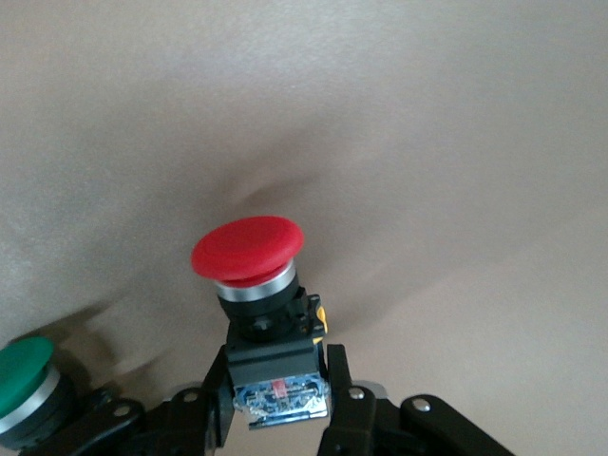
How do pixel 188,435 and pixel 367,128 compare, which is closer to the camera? pixel 188,435
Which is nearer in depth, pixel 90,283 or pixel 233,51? pixel 233,51
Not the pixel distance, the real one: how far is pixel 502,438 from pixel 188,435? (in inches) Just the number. 8.6
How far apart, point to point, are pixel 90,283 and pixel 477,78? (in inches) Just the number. 7.2
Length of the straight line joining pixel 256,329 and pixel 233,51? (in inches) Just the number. 4.0
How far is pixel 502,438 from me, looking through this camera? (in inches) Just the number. 8.9
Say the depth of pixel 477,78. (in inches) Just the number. 5.9
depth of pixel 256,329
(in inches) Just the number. 5.2
